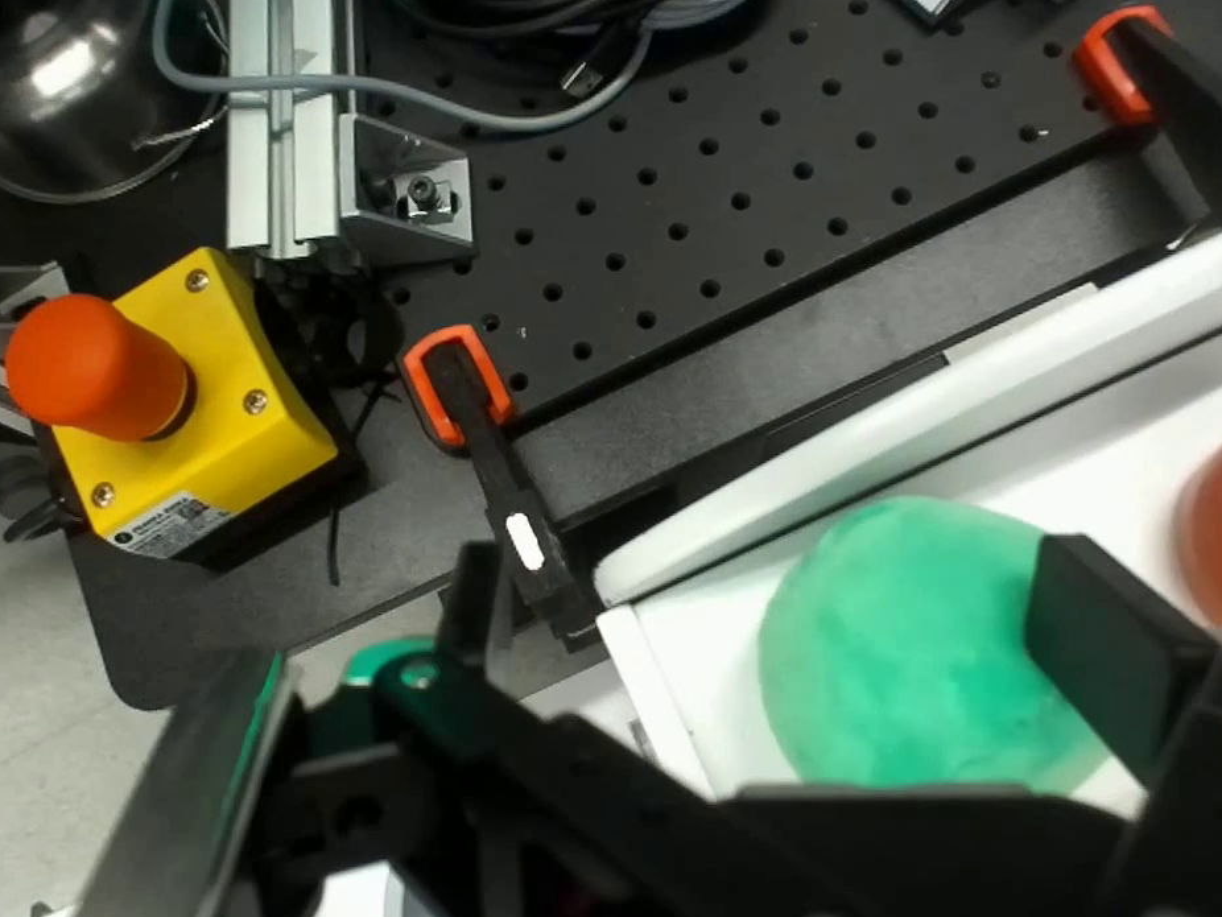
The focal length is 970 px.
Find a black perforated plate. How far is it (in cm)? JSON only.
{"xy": [785, 156], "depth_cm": 35.6}
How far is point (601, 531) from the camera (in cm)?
37.3
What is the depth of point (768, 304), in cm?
35.3
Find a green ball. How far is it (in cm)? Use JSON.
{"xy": [913, 699], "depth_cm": 16.6}
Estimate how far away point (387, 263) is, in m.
0.356
